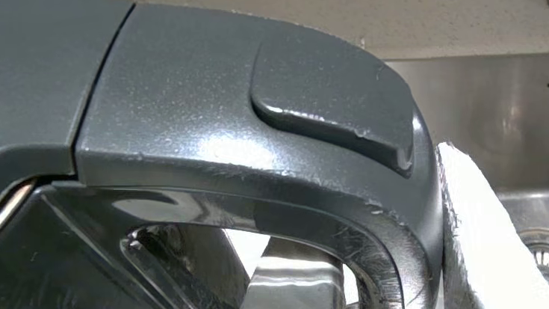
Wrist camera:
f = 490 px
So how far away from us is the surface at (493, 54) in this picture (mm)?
~403 millimeters.
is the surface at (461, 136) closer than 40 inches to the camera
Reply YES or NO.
YES.
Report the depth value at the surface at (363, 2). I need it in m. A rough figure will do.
~0.45 meters.
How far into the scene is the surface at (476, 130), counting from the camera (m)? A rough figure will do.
~0.47 meters.
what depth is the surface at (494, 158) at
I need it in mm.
~502 millimeters.
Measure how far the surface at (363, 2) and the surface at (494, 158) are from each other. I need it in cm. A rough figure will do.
~22 centimeters.
